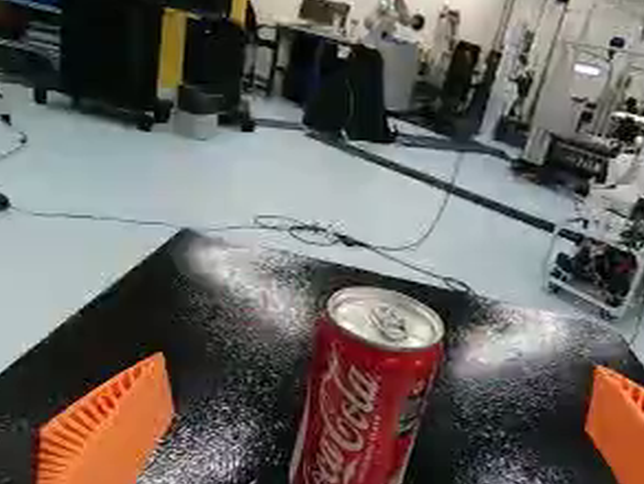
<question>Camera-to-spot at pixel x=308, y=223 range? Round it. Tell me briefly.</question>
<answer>About 10 feet.</answer>
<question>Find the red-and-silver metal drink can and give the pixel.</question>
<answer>x=365, y=403</answer>
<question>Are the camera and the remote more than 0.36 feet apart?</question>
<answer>I don't see a remote.</answer>
